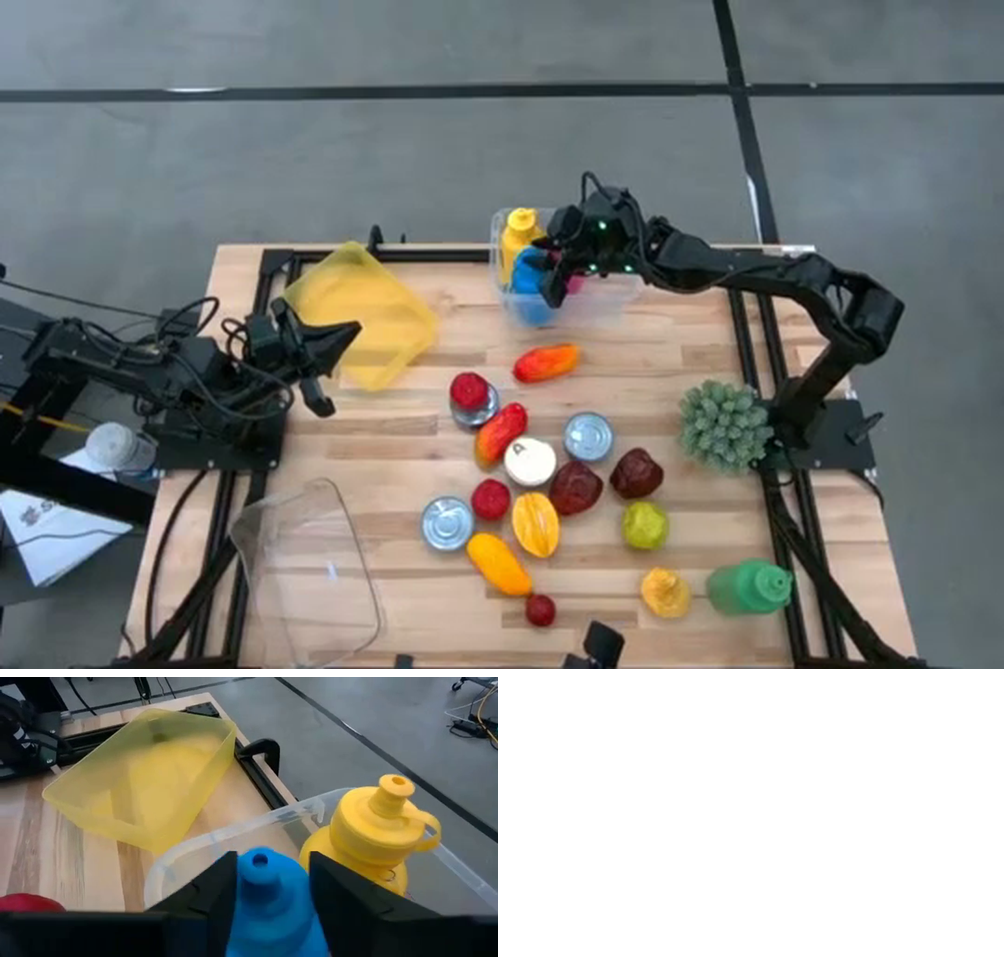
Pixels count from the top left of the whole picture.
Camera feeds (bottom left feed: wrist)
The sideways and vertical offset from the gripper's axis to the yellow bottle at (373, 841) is five centimetres to the right and zero centimetres up.
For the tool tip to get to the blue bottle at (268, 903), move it zero centimetres to the left, one centimetre down and two centimetres back.
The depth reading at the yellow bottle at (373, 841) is thirteen centimetres.
